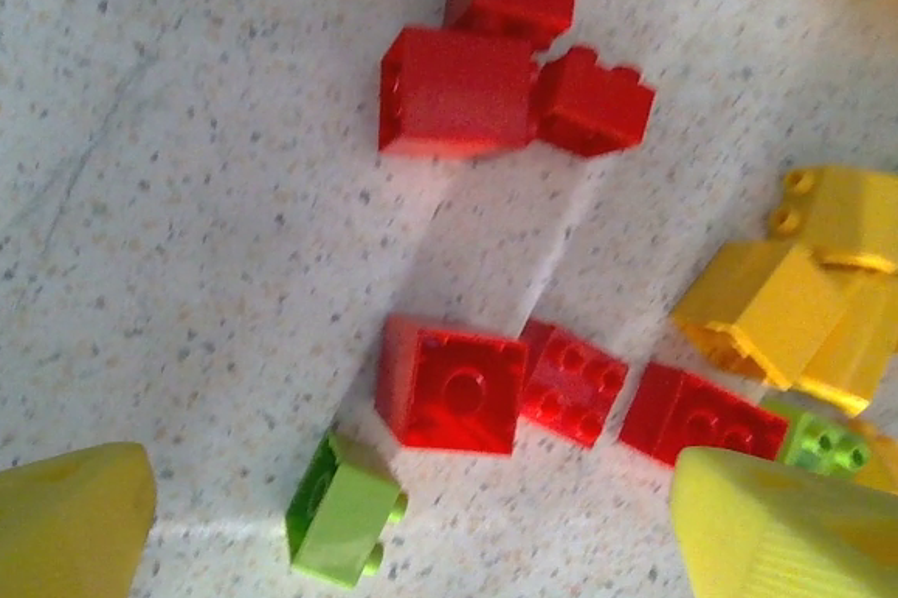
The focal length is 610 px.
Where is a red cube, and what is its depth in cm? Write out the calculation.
Pixel: (452, 386)
Endpoints: (440, 448), (458, 327)
Size in pixels = √((458 - 440)² + (448 - 327)²) = 122 px
True size ≈ 3.3 cm
Distance from the camera = focal length × true size / size in pixels = 610 × 3.3 / 122 = 16.5 cm
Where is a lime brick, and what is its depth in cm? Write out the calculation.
Pixel: (343, 512)
Endpoints: (313, 576), (375, 453)
Size in pixels = √((375 - 313)² + (576 - 453)²) = 138 px
True size ≈ 3.7 cm
Distance from the camera = focal length × true size / size in pixels = 610 × 3.7 / 138 = 16.4 cm
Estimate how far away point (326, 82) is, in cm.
19.2
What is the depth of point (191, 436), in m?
0.184
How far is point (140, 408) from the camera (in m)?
0.180
